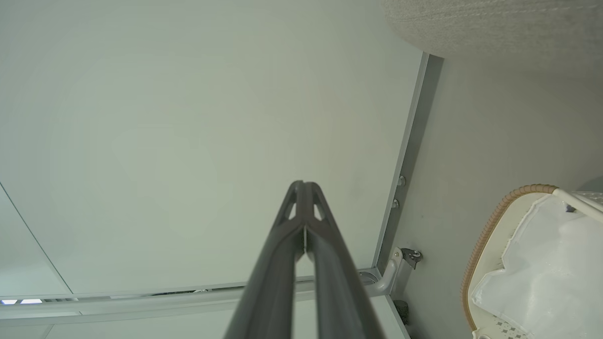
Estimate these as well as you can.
Tell me how far into the scene the point at (90, 120) sits, measured from the camera. Use cm. Digits only.
58.3
Estimate the camera's range to the point at (394, 69). Use cm. Digits only.
62.7
What distance separates the point at (172, 15) from the camera (cm)? Digits only.
52.4
distance camera the point at (385, 135)
Use cm. Digits only.
70.1
Estimate the distance that separates the point at (385, 135) and the point at (172, 15). Use cm. Digits only.
57.5
What's the 3D distance the point at (394, 69) to the point at (90, 120) (cm)? Digits only.
74.2
Where along the depth axis is the point at (42, 163), counting from the camera (cm)? Digits only.
60.4
